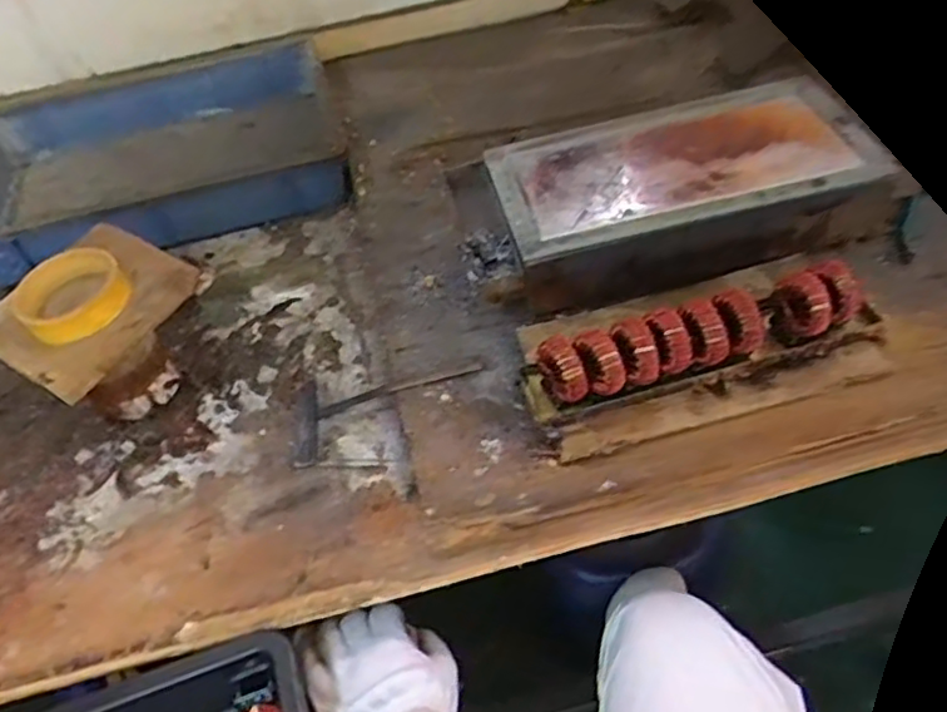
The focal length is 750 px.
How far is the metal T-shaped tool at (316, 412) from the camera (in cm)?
66.8
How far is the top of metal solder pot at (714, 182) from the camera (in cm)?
66.7
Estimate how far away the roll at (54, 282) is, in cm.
63.8
